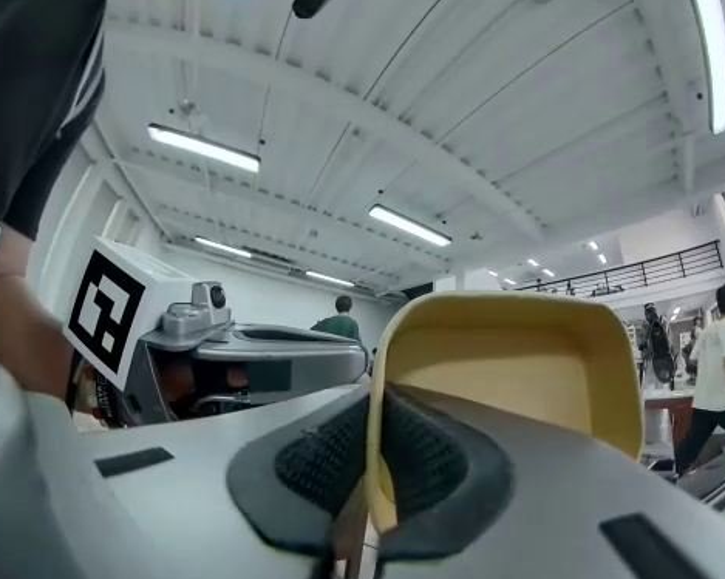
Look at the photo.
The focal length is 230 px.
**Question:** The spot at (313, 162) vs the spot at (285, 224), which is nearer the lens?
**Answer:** The spot at (313, 162)

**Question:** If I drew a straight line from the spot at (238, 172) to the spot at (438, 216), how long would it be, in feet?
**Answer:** Around 9.4 feet

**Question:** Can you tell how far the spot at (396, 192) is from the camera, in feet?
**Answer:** Around 9.0 feet

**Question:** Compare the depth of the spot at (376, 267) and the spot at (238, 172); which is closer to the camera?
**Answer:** The spot at (238, 172)

